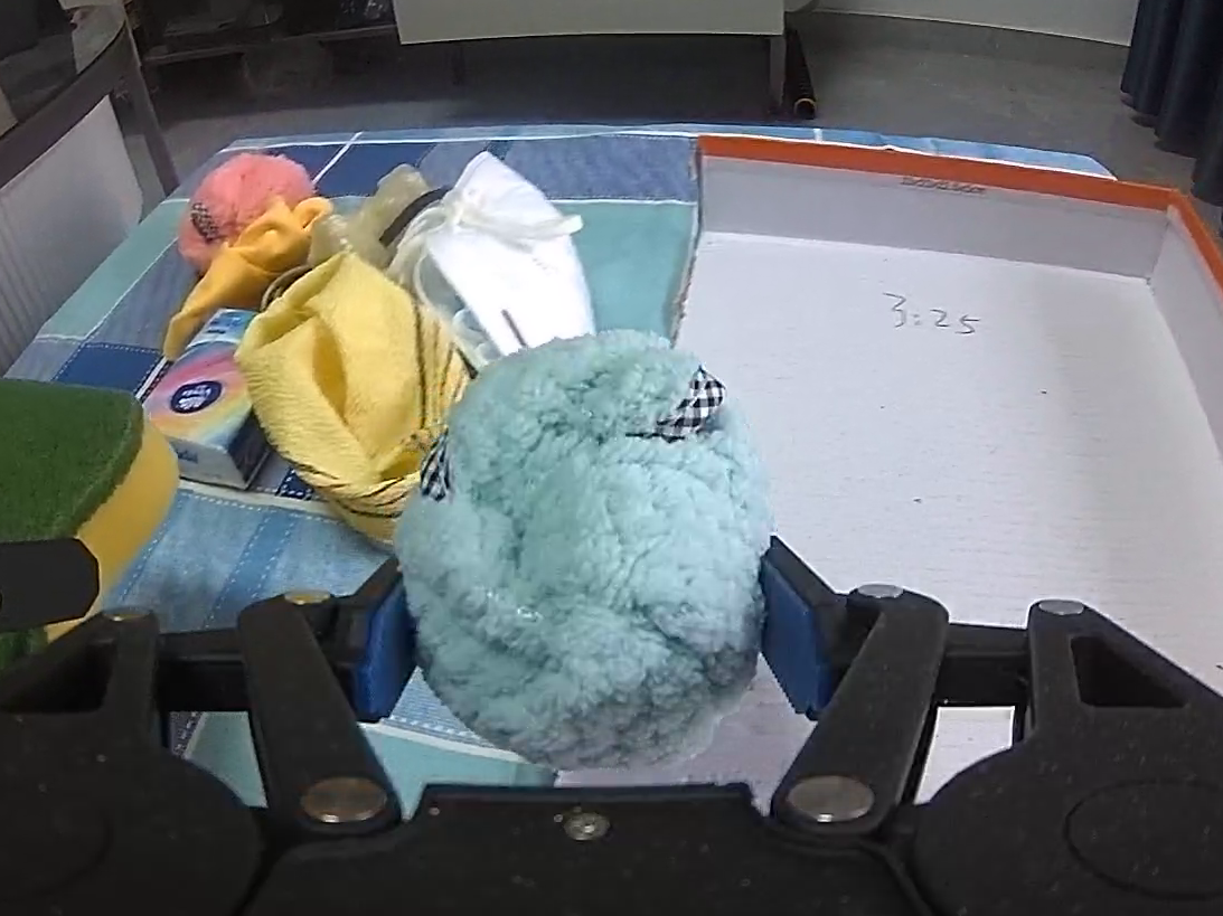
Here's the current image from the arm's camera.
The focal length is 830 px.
The real-world width of the teal fluffy ball is close to 5.3 cm.
Between the orange-rimmed tray and the teal fluffy ball, the one closer to the camera is the teal fluffy ball.
